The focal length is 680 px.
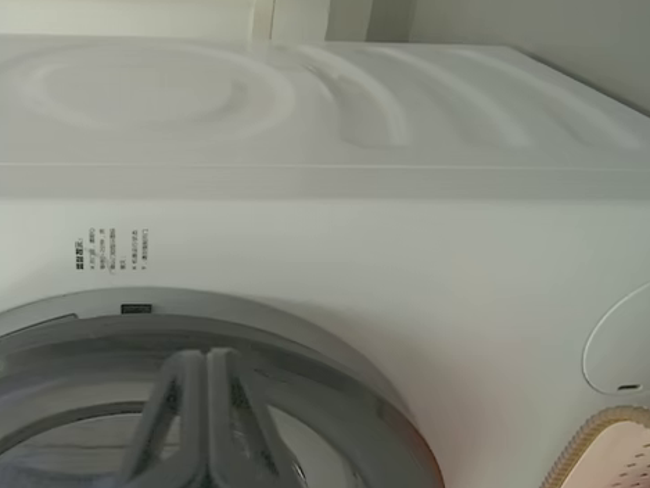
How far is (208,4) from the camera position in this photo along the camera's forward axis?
1050mm

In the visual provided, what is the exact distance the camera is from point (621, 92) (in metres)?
0.619

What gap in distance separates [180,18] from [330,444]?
80.7 centimetres

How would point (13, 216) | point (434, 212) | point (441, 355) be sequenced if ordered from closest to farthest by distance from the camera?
1. point (13, 216)
2. point (434, 212)
3. point (441, 355)

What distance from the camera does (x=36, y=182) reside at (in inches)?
14.00

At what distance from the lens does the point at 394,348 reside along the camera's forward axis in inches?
18.31

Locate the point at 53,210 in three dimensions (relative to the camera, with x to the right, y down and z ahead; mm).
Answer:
(-147, -19, 351)

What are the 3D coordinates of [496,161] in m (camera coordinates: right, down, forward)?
(0.104, -0.051, 0.452)

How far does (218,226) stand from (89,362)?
0.105 metres

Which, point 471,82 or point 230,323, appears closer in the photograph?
point 230,323

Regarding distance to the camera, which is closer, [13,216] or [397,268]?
[13,216]

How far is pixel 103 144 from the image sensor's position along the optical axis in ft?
1.312

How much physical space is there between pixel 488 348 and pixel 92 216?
27.9 cm

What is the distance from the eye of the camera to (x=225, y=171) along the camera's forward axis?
0.396m

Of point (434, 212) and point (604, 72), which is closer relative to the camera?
point (434, 212)

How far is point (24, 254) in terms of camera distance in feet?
1.190

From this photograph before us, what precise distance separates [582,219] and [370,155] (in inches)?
5.08

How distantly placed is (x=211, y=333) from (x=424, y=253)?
140 millimetres

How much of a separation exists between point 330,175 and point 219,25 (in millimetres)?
753

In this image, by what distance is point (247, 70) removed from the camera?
53.0 centimetres

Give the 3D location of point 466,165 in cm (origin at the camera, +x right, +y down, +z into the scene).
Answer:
(8.4, -4.8, 44.3)

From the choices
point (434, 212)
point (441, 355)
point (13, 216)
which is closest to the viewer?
point (13, 216)

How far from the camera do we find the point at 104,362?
0.355 m
